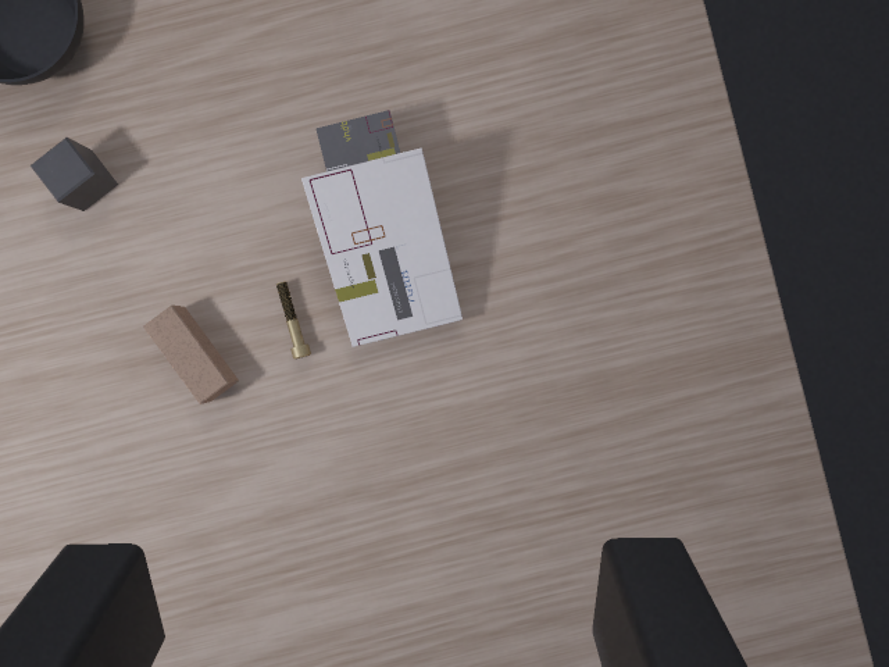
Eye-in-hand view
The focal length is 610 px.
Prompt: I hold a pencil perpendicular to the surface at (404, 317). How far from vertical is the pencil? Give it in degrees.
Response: 19

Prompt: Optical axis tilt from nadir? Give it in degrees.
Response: 1

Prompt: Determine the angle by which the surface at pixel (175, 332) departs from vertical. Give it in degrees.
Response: 90

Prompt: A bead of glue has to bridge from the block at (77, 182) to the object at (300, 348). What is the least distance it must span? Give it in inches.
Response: 5

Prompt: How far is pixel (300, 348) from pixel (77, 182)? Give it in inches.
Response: 7

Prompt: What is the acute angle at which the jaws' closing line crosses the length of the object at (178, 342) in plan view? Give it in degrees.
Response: 54

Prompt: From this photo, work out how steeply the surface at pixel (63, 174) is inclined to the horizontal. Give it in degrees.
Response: 0

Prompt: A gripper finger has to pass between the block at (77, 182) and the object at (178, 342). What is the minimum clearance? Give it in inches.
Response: 4

